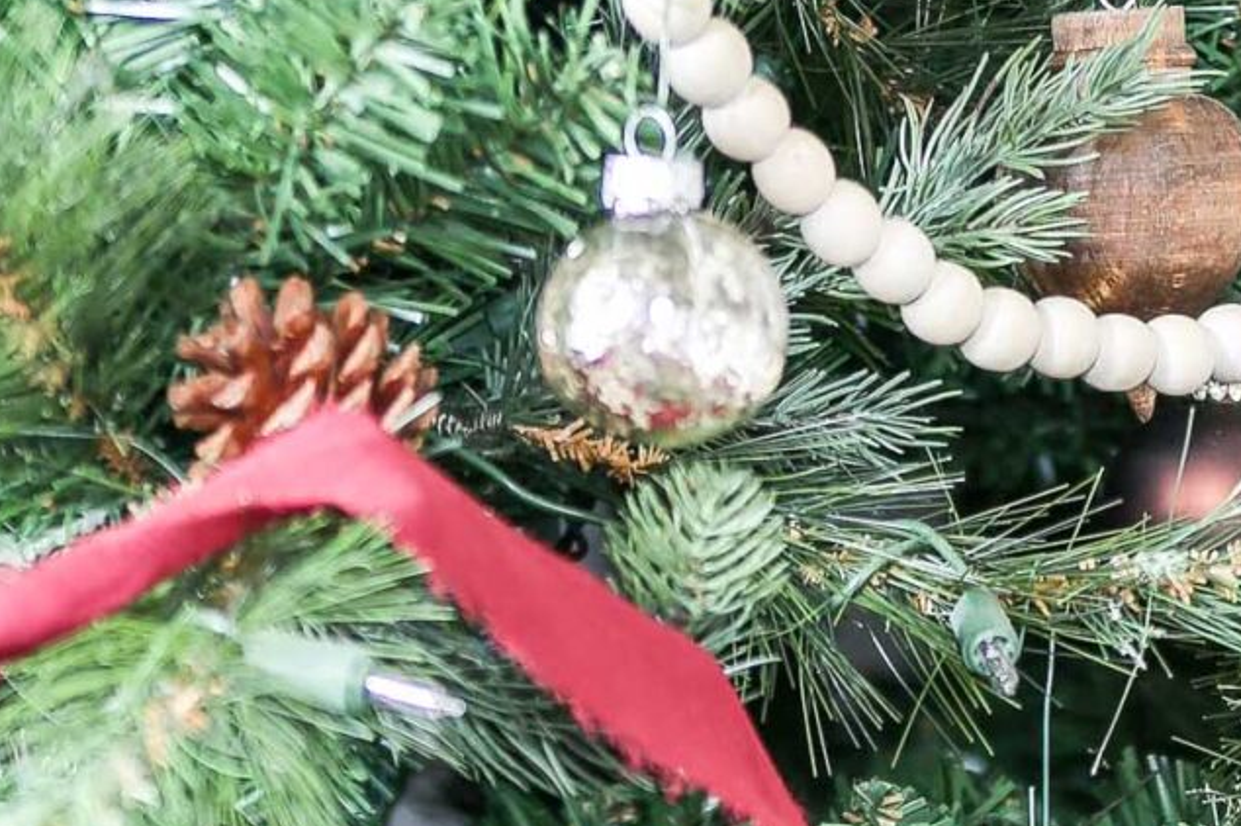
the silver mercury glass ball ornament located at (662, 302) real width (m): 0.06
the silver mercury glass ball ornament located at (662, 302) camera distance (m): 1.71
